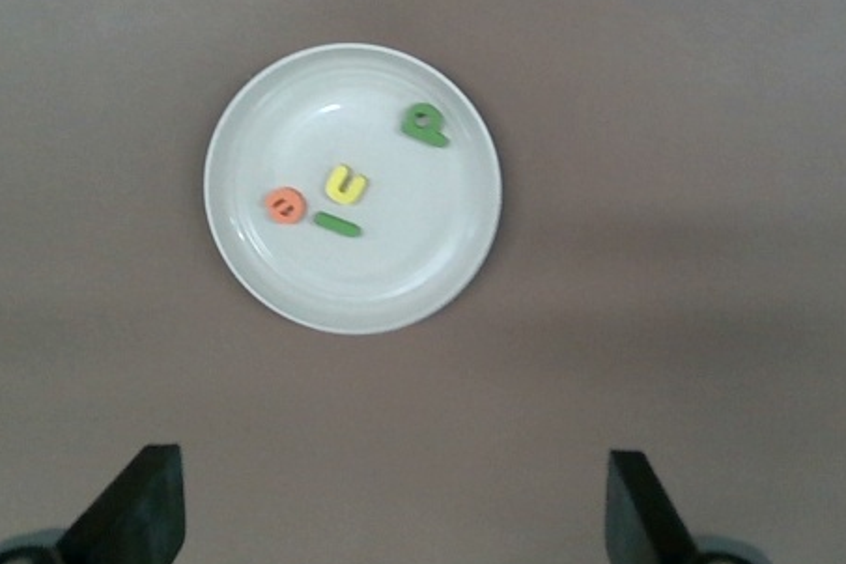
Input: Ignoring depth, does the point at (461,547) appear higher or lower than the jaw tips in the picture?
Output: Lower
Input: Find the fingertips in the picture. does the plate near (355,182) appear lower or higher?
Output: Higher
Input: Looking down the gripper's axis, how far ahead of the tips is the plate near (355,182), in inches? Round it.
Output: 14 inches
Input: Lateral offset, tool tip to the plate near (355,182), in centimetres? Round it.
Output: Left 5 centimetres
